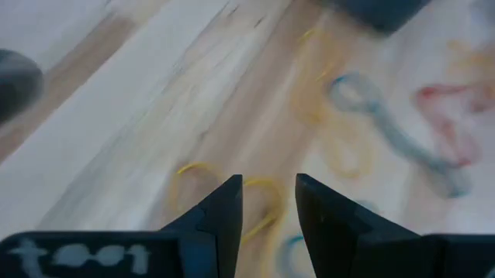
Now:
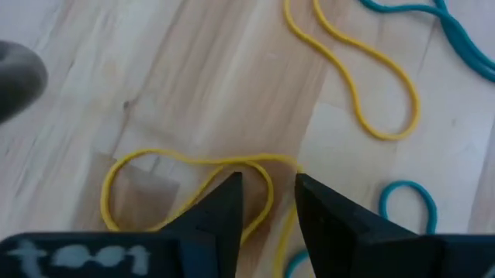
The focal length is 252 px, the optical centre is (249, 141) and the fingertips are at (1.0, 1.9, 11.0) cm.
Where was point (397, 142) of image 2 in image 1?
[354, 178]
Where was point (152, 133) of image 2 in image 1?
[211, 155]
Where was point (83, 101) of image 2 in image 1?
[173, 132]
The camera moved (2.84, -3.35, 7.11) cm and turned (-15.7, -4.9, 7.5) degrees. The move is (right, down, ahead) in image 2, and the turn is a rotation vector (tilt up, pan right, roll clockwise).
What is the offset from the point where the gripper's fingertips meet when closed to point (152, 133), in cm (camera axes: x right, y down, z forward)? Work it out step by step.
Match in image 1: (211, 155)
Lens distortion: small
With the camera's turn undone = (211, 155) rotated by (15.7, 4.9, -7.5) degrees = (230, 89)
Shift in x = 230 - 152 = 78 px
Pixels from centre = 230 - 249 = -19 px
Depth = (focal length * move right - pixels from centre * move ahead) / shift = (252 * 2.84 - (-19) * 7.11) / 78 = (715.68 - (-135.09)) / 78 = 850.77 / 78 = 10.9 cm
Right of the camera = (x - centre x) * depth / focal length = (152 - 249) * 10.9 / 252 = -4.2 cm
Down from the camera = (y - centre y) * depth / focal length = (133 - 141) * 10.9 / 252 = -0.3 cm
Offset = (right, down, depth) - fingertips = (-4.2, -0.3, 10.9) - (1.0, 1.9, 11.0) = (-5.2, -2.2, -0.1) cm
Is that point where the fingertips would close? no
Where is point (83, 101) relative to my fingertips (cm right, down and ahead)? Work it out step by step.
Match in image 1: (173, 132)
Lens distortion: small
With the camera's turn undone = (173, 132) rotated by (15.7, 4.9, -7.5) degrees = (188, 71)
Shift in x = 188 - 83 = 105 px
Pixels from centre = 188 - 249 = -61 px
Depth = (focal length * move right - pixels from centre * move ahead) / shift = (252 * 2.84 - (-61) * 7.11) / 105 = (715.68 - (-433.71)) / 105 = 1149.39 / 105 = 10.9 cm
Right of the camera = (x - centre x) * depth / focal length = (83 - 249) * 10.9 / 252 = -7.2 cm
Down from the camera = (y - centre y) * depth / focal length = (101 - 141) * 10.9 / 252 = -1.7 cm
Offset = (right, down, depth) - fingertips = (-7.2, -1.7, 10.9) - (1.0, 1.9, 11.0) = (-8.2, -3.6, -0.1) cm
Is that point where the fingertips would close? no
